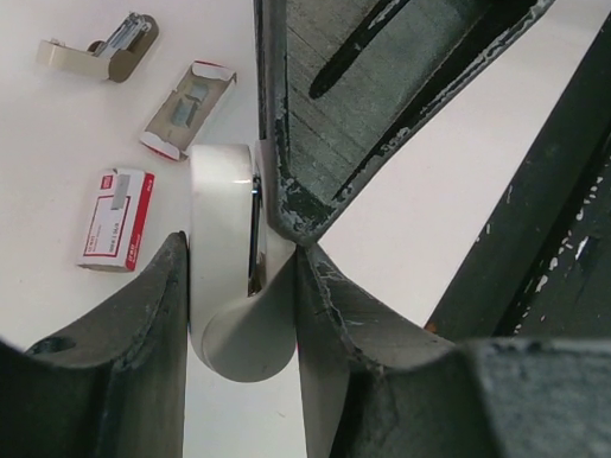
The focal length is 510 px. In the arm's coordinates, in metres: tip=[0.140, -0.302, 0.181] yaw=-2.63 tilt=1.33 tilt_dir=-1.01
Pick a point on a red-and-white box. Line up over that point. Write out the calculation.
Red-and-white box: pixel (110, 248)
Where the gripper would land: (246, 247)
Error right in the image ≈ -0.117 m
Error up in the image ≈ 0.058 m
Image right, in the arm's axes = (cos(yaw), sin(yaw)) = (cos(-2.63), sin(-2.63)) = (-0.872, -0.490)
Image up, in the arm's axes = (-sin(yaw), cos(yaw)) = (0.490, -0.872)
Move = error right · image right + error up · image up = -0.117 · (-0.872, -0.490) + 0.058 · (0.490, -0.872) = (0.130, 0.007) m
New position = tip + move = (0.140, -0.302) + (0.130, 0.007) = (0.270, -0.295) m
Length of the move = √(0.130² + 0.007²) = 0.130 m
Lined up before moving (within 0.02 m)? 0.130 ≥ 0.02, so no
